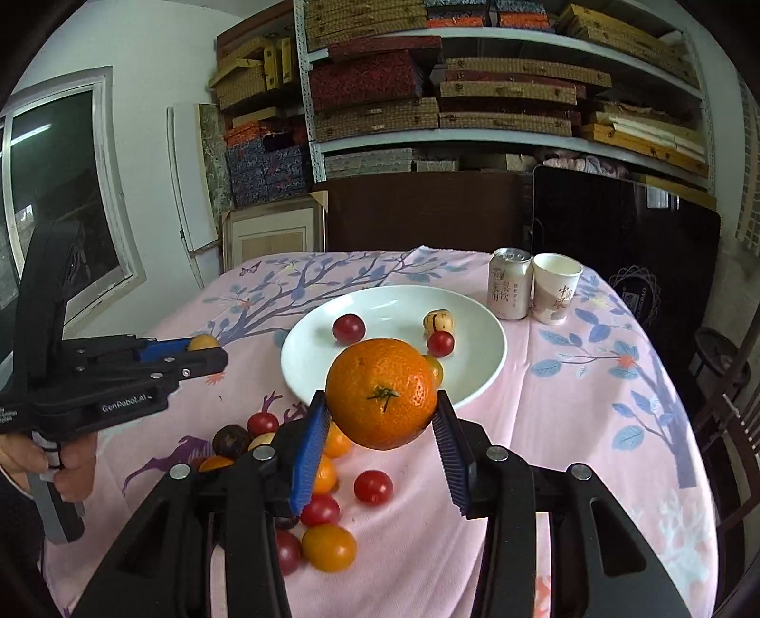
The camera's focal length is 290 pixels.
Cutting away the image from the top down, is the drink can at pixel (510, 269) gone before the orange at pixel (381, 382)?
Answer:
Yes
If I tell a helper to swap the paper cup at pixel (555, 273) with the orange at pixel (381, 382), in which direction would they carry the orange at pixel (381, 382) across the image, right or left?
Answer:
Right
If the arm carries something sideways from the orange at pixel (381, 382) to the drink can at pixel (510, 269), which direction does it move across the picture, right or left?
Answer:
Right
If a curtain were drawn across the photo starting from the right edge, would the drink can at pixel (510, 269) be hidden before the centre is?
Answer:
Yes
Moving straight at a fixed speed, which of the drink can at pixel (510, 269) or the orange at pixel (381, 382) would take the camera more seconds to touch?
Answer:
The drink can
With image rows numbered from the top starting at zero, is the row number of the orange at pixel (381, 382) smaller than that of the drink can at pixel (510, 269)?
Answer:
No
